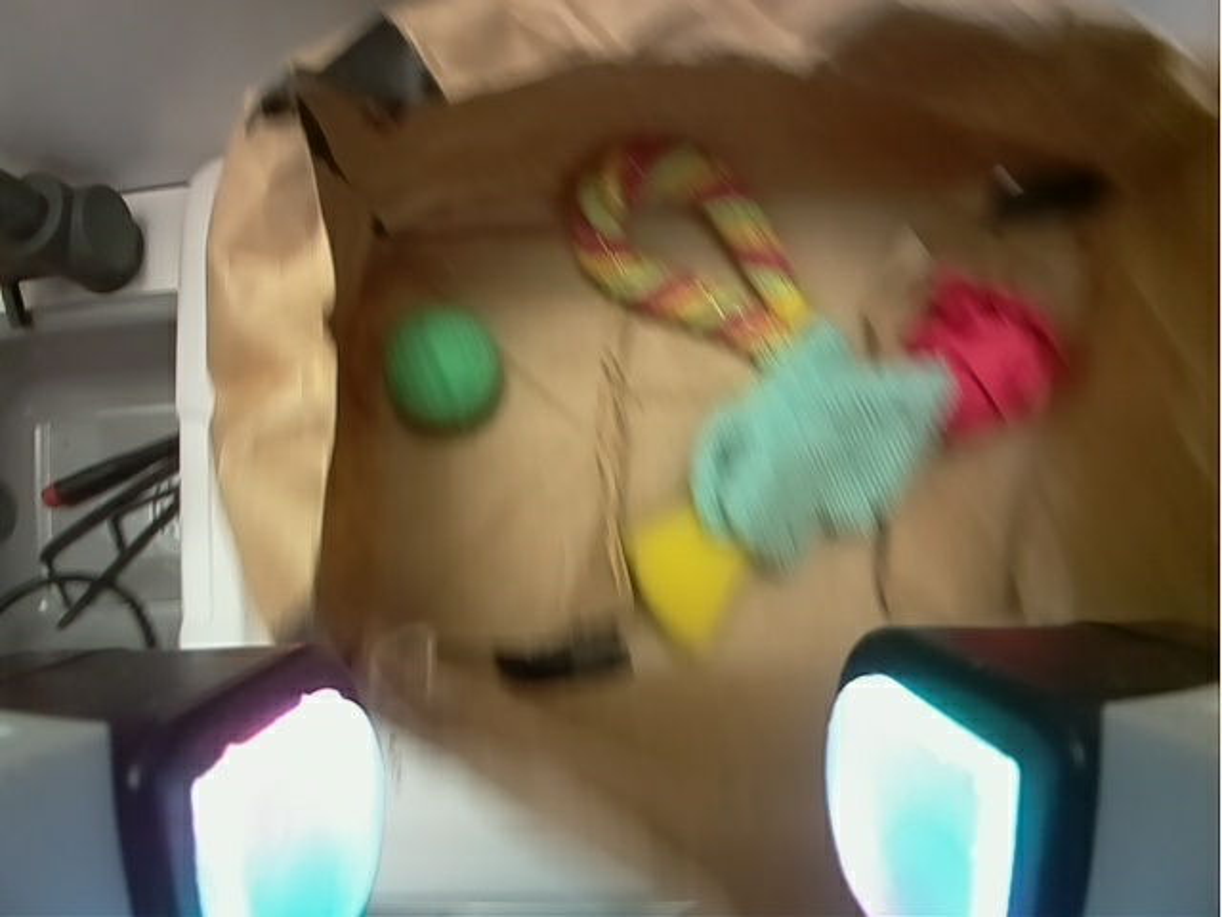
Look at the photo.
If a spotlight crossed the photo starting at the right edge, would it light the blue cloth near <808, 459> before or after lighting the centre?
Before
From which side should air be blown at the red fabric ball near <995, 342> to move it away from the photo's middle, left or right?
Left
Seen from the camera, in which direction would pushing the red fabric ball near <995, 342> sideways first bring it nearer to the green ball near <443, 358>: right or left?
Left
